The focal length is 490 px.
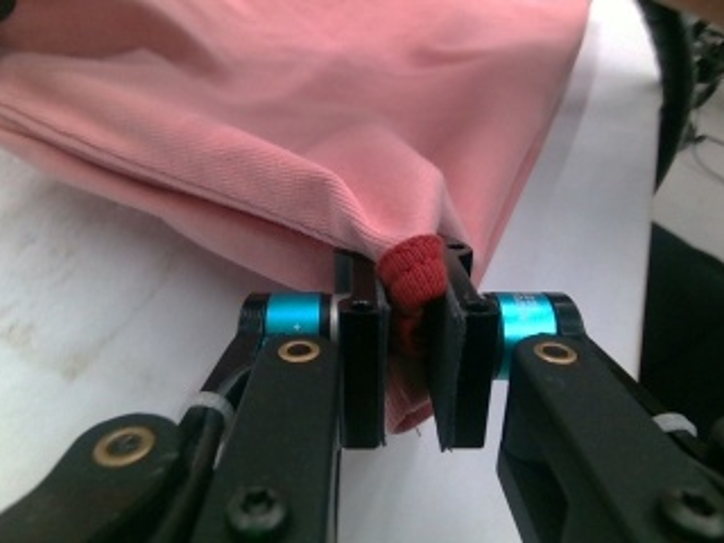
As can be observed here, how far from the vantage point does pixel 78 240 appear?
5.63 inches

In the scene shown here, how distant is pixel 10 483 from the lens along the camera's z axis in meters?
0.105

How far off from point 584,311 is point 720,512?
0.441 feet

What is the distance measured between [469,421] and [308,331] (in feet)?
0.104

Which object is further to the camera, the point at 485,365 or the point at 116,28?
the point at 116,28

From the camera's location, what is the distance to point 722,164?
5.047ft

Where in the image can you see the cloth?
[216,125]

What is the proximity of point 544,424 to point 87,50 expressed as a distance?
17.7 cm

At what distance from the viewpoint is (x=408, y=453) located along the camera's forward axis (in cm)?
12.8

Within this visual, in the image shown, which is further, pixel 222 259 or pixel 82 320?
pixel 222 259

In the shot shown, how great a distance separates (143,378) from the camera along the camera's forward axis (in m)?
0.124

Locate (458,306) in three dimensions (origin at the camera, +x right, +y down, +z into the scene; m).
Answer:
(0.016, 0.006, 0.081)

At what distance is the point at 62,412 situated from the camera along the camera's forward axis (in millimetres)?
115

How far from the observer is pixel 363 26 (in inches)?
9.12

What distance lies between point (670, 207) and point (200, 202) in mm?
1508

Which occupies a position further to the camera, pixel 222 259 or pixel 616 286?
pixel 616 286

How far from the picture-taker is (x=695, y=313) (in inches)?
13.22

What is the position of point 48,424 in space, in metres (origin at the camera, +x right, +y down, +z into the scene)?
(-0.073, 0.036, 0.113)
